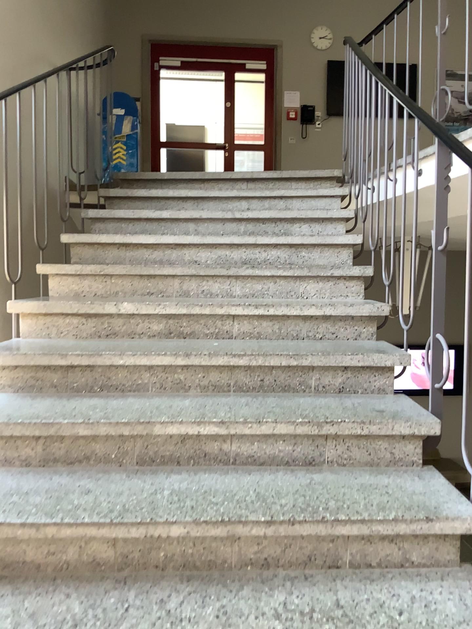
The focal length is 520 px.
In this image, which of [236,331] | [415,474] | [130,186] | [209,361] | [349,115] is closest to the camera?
[415,474]

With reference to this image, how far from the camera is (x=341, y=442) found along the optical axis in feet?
5.43

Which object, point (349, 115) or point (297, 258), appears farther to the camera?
point (349, 115)

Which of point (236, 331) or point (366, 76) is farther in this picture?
point (366, 76)

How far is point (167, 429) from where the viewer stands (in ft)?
5.40

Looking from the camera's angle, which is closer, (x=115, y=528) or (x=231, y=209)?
(x=115, y=528)

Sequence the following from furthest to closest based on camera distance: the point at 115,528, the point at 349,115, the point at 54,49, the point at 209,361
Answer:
1. the point at 54,49
2. the point at 349,115
3. the point at 209,361
4. the point at 115,528

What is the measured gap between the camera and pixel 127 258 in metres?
2.84

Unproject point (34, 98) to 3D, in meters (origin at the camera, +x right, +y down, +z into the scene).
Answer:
(-1.20, -1.26, 3.14)

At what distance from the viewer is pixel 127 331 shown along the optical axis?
2188 millimetres

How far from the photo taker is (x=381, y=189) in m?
2.36

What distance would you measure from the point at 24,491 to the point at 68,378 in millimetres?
546

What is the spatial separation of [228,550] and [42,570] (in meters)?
0.48

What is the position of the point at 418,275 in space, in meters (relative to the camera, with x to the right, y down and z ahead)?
(0.67, -0.12, 1.90)

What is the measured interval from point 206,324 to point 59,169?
89.5 inches

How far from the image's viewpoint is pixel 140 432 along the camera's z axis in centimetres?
164

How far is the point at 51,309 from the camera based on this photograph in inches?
88.3

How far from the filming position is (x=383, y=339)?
213 centimetres

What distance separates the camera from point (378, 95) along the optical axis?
8.98 ft

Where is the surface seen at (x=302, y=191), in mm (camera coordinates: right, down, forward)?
(426, -733, 3305)

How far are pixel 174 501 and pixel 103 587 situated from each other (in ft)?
0.87

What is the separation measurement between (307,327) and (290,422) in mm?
645

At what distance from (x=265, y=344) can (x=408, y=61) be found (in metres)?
2.09
